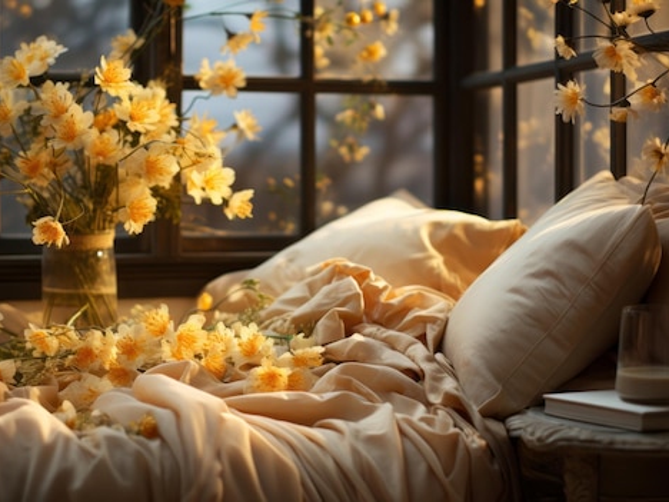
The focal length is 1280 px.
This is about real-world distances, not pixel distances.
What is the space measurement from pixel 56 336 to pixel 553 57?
1.63m

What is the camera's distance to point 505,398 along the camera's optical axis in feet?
8.22

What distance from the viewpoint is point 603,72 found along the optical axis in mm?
3348

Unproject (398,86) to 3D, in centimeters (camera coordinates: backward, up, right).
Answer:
(-426, 55, 21)

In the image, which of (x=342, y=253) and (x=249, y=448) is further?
(x=342, y=253)

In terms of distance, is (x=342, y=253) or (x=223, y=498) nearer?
(x=223, y=498)

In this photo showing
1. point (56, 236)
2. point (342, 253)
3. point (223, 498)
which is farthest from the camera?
point (342, 253)

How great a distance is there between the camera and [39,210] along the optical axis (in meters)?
3.42

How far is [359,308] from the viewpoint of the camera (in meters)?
3.06

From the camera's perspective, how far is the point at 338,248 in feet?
11.9

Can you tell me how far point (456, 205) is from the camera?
4248 millimetres

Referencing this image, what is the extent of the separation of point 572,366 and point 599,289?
16 centimetres

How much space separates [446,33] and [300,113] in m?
0.56

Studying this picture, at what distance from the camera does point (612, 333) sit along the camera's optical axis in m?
2.57

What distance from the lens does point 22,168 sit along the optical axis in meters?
3.03

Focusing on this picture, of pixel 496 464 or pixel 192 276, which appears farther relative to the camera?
pixel 192 276

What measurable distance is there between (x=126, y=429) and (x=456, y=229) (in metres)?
1.39

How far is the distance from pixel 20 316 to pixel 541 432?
187 centimetres

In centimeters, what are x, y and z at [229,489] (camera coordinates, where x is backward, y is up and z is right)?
(-223, -42, -18)

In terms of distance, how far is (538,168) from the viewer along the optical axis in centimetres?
373

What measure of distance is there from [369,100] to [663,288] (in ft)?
6.05

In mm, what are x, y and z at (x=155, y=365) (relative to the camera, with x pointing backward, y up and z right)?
(-2881, -258, -404)

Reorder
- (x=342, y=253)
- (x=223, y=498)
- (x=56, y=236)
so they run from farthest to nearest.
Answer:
(x=342, y=253) > (x=56, y=236) > (x=223, y=498)
